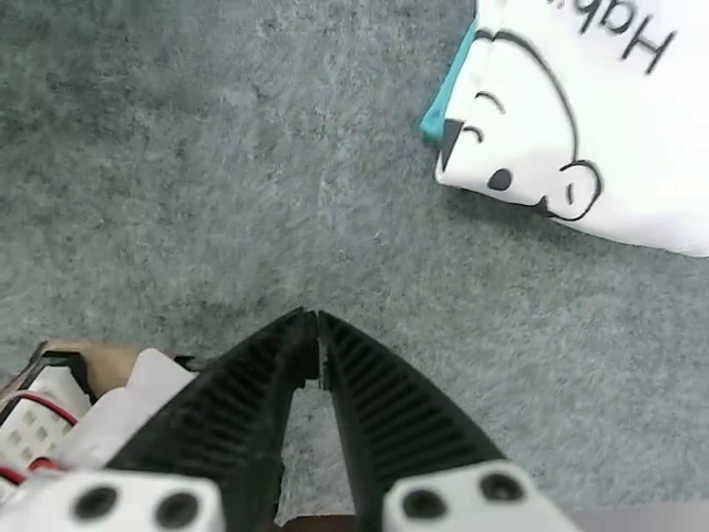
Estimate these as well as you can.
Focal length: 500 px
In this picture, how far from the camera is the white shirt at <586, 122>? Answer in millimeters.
The depth is 209 mm.
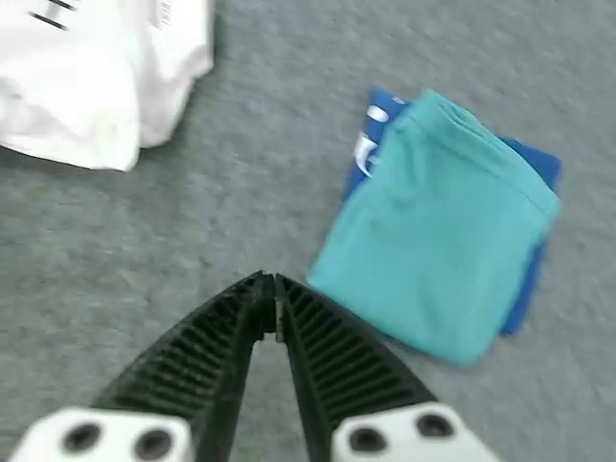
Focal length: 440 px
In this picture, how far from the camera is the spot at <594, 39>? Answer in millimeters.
The depth is 436 mm.
